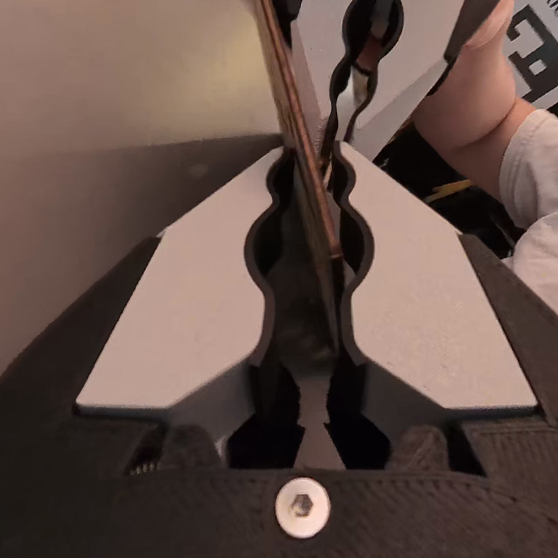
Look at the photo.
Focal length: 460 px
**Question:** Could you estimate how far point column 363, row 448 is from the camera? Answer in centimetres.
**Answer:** About 23.7 cm.

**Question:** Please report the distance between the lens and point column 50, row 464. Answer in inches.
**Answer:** Looks like 2.6 in.

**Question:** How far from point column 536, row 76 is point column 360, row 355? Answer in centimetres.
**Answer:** Close to 84.2 cm.

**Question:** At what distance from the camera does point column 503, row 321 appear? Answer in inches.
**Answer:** Approximately 3.0 in.

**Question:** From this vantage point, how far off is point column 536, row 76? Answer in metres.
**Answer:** 0.697 m or so.

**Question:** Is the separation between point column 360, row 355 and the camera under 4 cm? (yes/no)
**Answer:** No.

